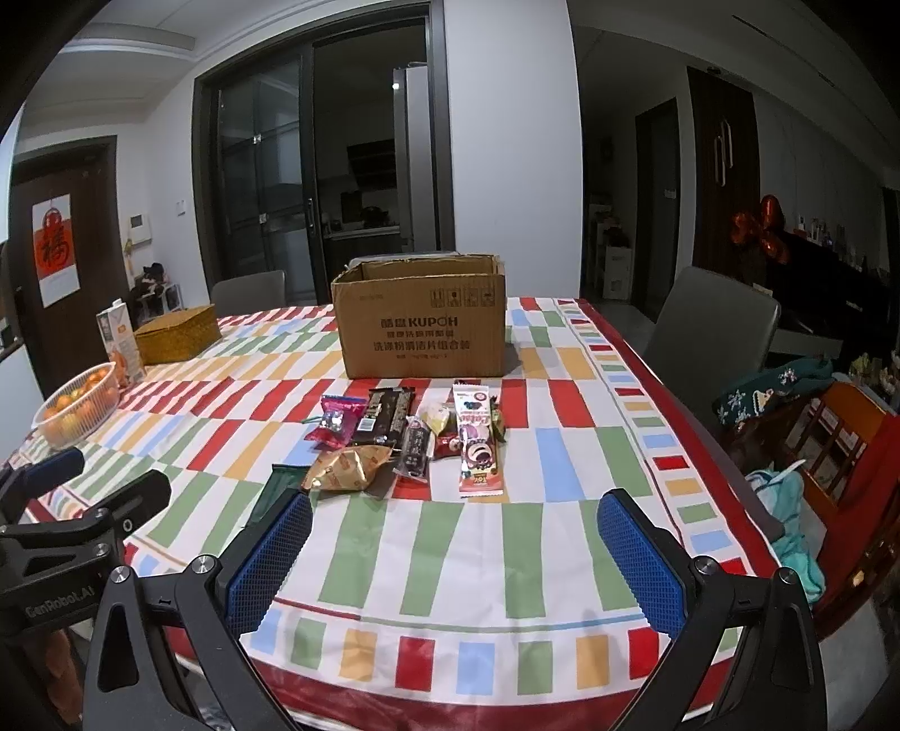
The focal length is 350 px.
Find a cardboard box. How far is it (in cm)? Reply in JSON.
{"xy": [426, 318], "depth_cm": 45.6}
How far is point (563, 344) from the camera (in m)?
0.60
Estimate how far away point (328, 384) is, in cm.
50.6
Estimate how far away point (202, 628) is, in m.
0.04
